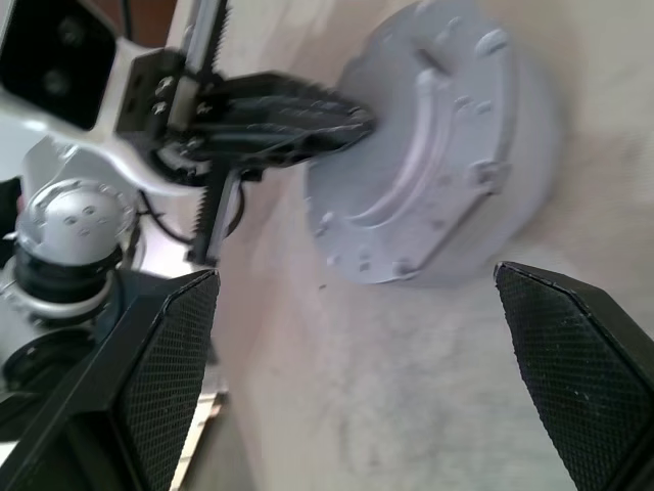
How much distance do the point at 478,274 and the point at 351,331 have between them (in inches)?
2.75

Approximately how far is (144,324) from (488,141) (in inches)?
3.11

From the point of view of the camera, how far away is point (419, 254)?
3.98 inches

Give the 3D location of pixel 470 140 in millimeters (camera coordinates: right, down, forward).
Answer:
(35, -25, 93)

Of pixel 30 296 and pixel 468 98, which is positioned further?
pixel 30 296

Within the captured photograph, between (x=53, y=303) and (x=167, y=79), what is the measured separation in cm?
18.1

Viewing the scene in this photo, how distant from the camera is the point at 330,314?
0.632 feet

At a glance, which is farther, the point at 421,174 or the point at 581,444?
the point at 421,174

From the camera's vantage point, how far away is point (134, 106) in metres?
0.136

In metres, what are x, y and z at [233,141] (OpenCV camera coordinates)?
(-0.028, -0.034, 0.130)

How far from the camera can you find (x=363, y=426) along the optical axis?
168mm

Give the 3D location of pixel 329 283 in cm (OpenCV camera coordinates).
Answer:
(0.4, 1.8, 19.5)

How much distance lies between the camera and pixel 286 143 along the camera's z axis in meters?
0.119

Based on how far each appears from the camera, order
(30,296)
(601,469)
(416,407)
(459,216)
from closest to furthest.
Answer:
1. (601,469)
2. (459,216)
3. (416,407)
4. (30,296)

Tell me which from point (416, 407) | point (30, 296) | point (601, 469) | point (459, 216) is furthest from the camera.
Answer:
point (30, 296)

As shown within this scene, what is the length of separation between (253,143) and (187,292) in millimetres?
62

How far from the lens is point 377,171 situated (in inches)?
4.66

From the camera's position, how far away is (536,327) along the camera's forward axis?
80 mm

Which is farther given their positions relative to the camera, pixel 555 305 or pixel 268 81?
pixel 268 81

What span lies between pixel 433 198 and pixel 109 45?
117 millimetres

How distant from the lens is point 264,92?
11.9 centimetres

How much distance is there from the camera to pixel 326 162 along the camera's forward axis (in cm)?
14.4

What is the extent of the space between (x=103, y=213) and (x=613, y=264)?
0.224m
